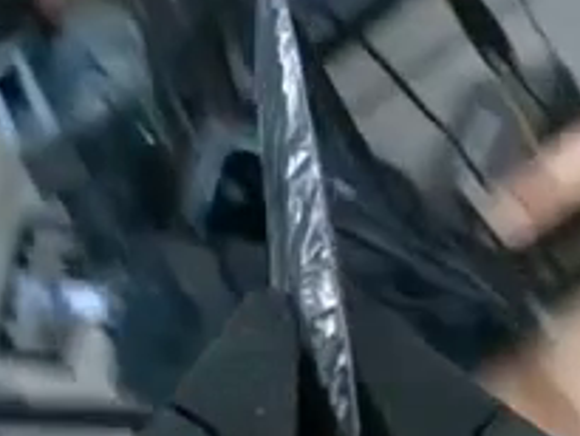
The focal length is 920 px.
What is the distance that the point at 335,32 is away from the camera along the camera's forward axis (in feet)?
3.403

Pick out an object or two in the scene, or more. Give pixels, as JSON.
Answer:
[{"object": "slim silvery packet", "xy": [295, 140]}]

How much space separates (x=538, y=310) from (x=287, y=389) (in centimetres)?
65.2

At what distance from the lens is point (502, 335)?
714mm

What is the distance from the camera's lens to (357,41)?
1054 millimetres

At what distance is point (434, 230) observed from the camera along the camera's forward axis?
2.186ft

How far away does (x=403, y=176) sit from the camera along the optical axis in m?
0.664

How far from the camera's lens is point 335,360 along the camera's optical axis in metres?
0.088

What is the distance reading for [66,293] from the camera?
0.344m

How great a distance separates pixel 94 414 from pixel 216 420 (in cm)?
65.8

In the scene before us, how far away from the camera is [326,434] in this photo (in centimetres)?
8.9

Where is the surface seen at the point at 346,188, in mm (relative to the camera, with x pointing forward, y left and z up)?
(644, -38, 21)

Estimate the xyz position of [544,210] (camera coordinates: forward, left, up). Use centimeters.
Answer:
(80.6, -21.6, 0.7)
